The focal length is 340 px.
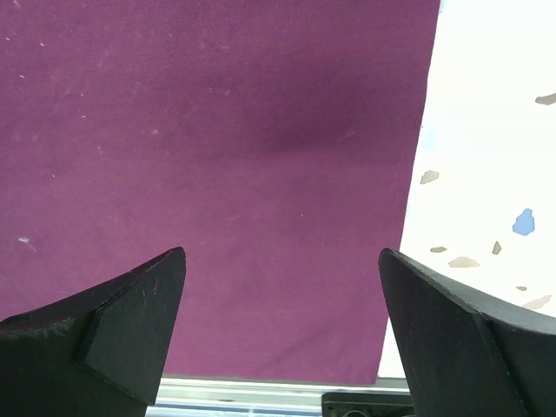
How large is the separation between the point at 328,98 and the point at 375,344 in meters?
0.215

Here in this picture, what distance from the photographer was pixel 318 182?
19.8 centimetres

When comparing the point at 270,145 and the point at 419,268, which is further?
the point at 270,145

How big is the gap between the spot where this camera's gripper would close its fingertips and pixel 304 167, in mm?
63

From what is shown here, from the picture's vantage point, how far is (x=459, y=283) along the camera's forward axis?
0.100 m

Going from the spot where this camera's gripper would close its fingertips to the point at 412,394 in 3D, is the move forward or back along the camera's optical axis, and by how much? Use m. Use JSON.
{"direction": "back", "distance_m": 0.037}

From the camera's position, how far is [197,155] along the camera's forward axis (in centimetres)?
19.3

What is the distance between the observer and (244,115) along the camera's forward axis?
6.96 inches

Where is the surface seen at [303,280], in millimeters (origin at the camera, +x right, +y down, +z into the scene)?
(14, 48, 249)

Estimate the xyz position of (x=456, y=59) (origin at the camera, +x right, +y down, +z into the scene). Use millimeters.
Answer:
(77, -70, 152)

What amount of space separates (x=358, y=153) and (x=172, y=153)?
10.4 cm

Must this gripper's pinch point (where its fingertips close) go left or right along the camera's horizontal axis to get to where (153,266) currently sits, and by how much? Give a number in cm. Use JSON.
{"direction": "left", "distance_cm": 4.3}

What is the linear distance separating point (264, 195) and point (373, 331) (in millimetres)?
155

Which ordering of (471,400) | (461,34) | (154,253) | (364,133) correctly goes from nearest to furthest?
(471,400), (461,34), (364,133), (154,253)

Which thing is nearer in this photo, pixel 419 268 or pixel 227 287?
pixel 419 268

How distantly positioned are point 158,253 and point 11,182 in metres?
0.102

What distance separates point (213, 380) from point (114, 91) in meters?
0.301

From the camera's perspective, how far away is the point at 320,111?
17.2 centimetres

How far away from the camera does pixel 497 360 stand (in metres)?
0.067

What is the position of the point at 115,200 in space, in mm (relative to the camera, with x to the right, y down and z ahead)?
(-109, -9, 219)

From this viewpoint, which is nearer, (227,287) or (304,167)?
(304,167)

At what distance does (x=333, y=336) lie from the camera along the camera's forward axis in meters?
0.288

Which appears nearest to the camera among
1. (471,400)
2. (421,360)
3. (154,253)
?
(471,400)

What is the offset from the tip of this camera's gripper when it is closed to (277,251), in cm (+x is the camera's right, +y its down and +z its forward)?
(-0.4, 0.8, 8.5)

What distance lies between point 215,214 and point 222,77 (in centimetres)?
8.6

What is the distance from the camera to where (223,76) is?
0.544ft

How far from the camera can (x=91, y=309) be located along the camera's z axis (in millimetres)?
80
